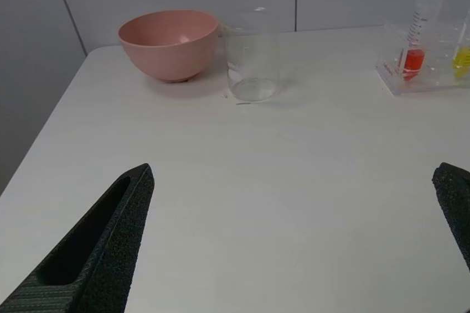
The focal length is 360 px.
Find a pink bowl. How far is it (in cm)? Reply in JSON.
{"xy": [176, 54], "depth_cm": 48.9}
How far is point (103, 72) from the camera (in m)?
0.580
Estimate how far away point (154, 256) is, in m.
0.329
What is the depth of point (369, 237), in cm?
33.4
